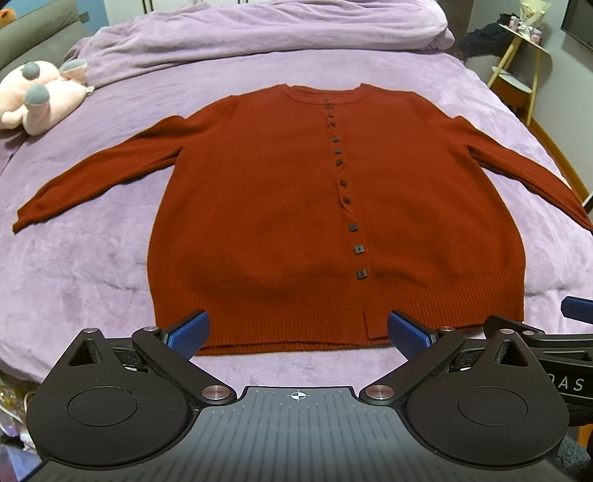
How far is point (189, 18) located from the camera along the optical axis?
0.724 m

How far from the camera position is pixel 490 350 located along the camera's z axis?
69 millimetres

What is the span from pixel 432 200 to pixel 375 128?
176mm

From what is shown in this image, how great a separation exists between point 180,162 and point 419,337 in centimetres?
39.6

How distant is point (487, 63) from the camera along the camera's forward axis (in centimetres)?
151.9

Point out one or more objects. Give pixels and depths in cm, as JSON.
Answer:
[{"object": "purple bed cover", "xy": [74, 267], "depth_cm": 29.1}, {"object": "dark red knit cardigan", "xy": [267, 208], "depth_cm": 33.3}]

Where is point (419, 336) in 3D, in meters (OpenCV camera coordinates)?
(0.048, 0.036, 0.098)

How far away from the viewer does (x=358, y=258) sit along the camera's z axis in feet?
0.962

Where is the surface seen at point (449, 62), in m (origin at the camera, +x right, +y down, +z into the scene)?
(0.537, -0.645, 0.719)

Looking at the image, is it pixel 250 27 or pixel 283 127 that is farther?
pixel 250 27

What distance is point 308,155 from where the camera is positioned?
39.0cm

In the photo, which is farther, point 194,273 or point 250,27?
point 250,27

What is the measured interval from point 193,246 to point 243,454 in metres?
0.288

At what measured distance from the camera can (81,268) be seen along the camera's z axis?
0.292m

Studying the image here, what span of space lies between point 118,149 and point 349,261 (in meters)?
0.458

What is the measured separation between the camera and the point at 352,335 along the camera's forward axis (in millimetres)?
261

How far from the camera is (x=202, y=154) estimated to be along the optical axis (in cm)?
39.3

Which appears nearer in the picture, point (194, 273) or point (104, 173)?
point (194, 273)
